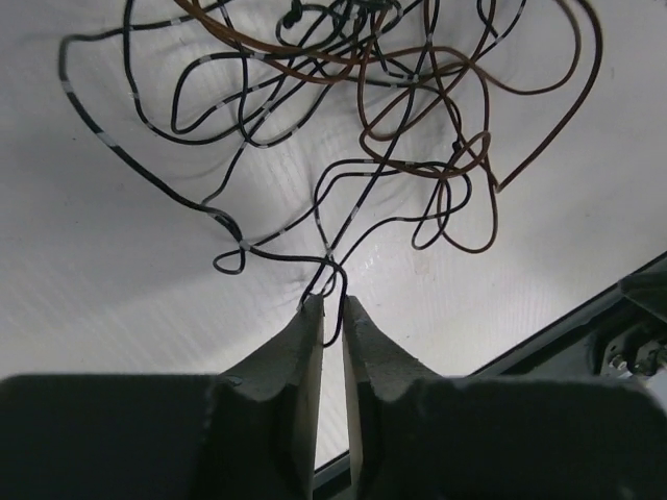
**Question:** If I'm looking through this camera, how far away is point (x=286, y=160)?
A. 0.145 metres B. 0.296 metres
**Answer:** A. 0.145 metres

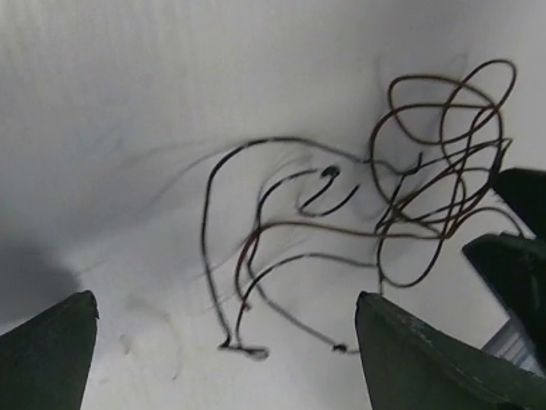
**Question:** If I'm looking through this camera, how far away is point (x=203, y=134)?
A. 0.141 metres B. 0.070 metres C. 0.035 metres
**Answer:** A. 0.141 metres

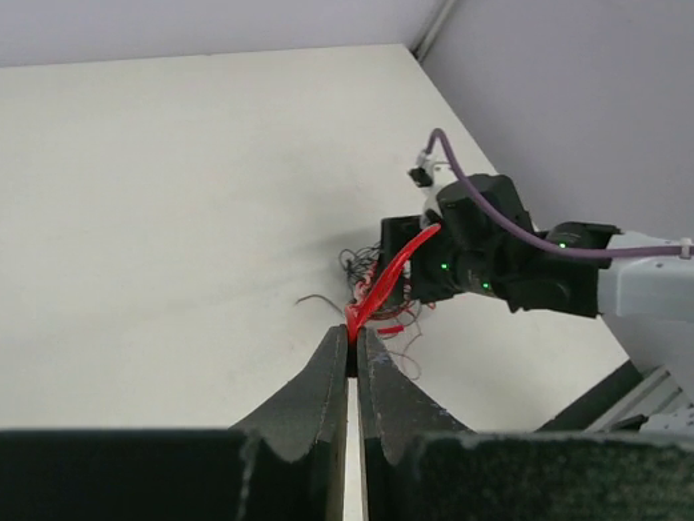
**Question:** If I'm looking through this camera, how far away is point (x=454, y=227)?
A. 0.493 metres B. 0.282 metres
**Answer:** A. 0.493 metres

